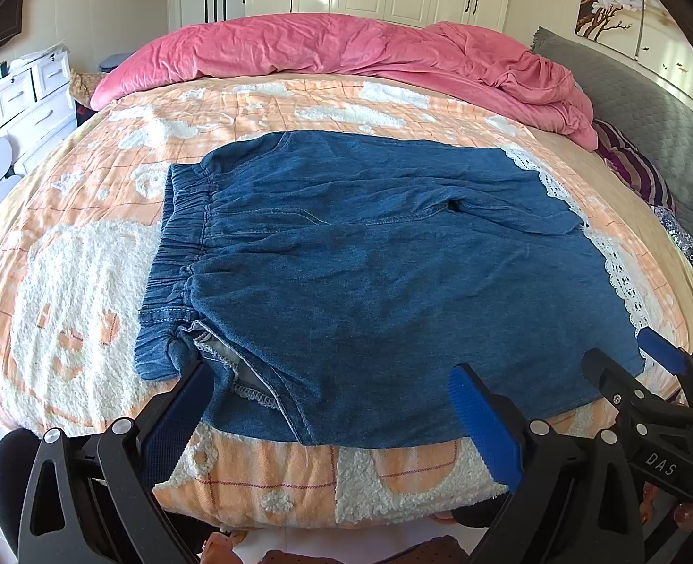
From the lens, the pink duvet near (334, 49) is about 62.3 cm away.
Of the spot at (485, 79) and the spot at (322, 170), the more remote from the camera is the spot at (485, 79).
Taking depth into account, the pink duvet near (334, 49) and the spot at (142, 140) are 60.1 cm apart.
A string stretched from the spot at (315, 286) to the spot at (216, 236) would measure 8.2 cm.
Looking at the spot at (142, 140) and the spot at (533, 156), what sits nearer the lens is the spot at (142, 140).
